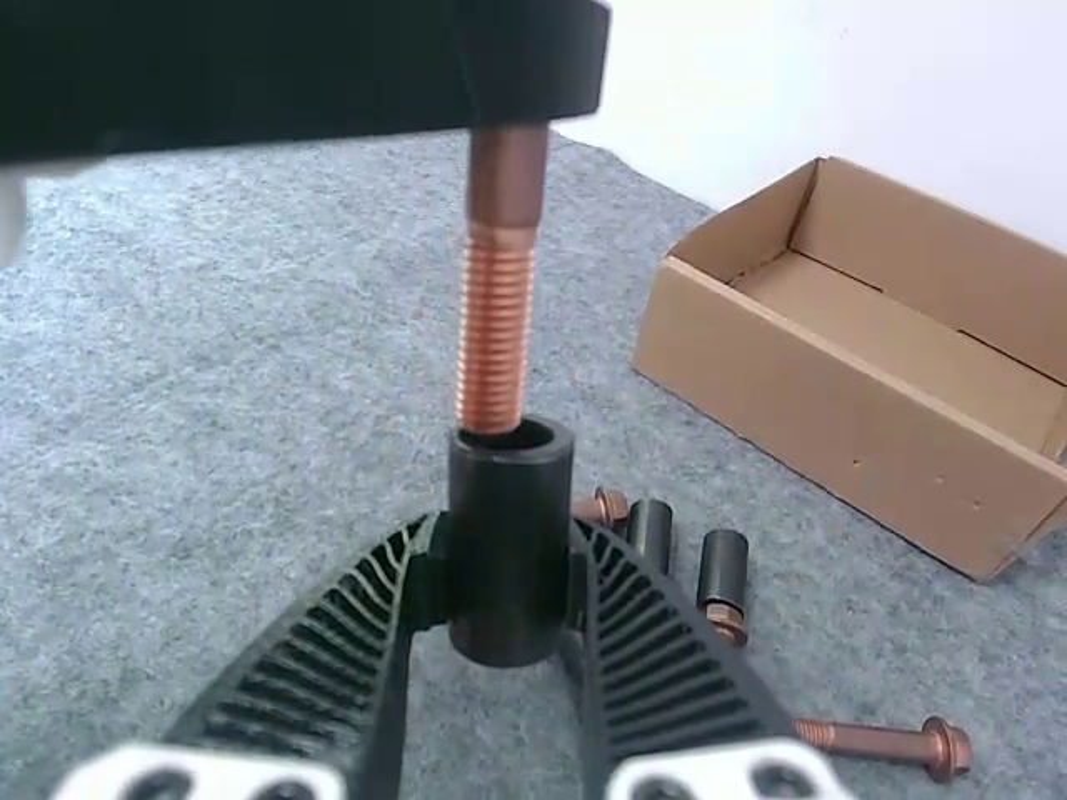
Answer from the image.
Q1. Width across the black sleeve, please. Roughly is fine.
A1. I'd estimate 2 centimeters.

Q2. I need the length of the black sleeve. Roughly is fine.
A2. Roughly 4 centimeters at its longest.

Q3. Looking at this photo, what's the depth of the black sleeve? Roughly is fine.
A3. 12 centimeters from the camera.

